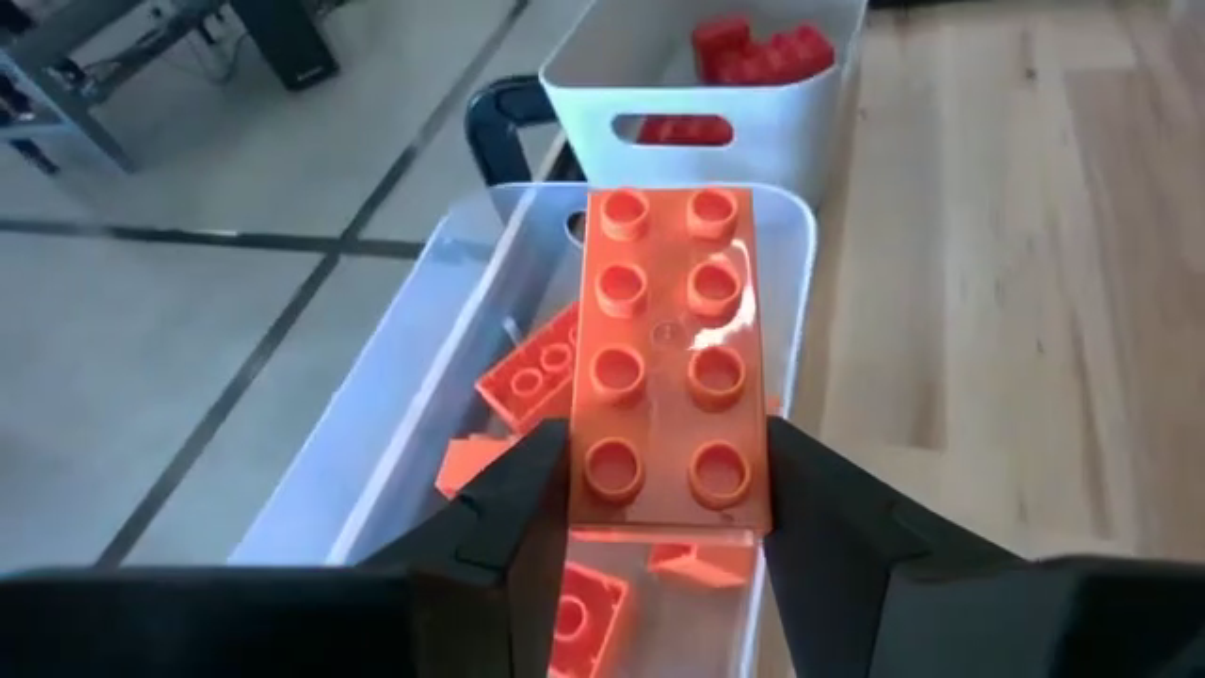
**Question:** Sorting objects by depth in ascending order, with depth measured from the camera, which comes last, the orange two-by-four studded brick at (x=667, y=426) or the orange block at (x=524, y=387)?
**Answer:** the orange block

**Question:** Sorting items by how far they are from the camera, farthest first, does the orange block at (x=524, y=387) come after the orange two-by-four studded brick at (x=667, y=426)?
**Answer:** no

